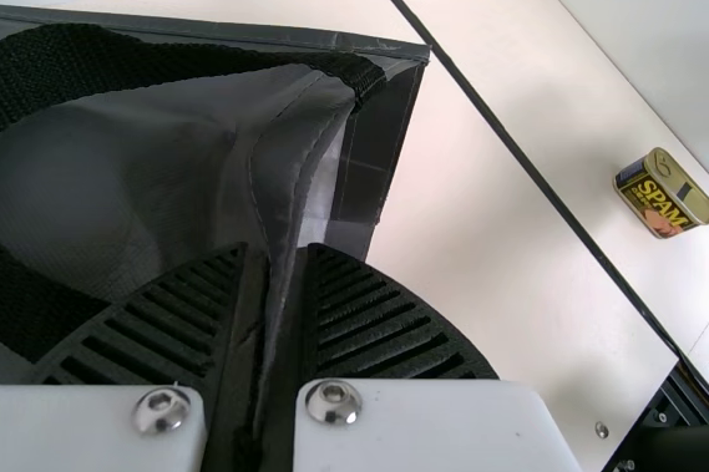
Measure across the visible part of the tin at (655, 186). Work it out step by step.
Actual size ≈ 9.4 cm
Opposite edges: (634, 162), (692, 228)
Size in pixels = √((692 − 634)² + (228 − 162)²) = 88 px
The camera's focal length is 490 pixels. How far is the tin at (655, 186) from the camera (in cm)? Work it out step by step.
Depth = focal length × actual size ÷ size in pixels = 490 × 9.4 ÷ 88 = 52.3 cm
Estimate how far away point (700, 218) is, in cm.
53.5
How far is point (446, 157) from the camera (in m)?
0.505
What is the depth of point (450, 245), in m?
0.458
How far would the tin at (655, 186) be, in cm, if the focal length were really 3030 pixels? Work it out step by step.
Depth = focal length × actual size ÷ size in pixels = 3030 × 9.4 ÷ 88 = 323.7 cm
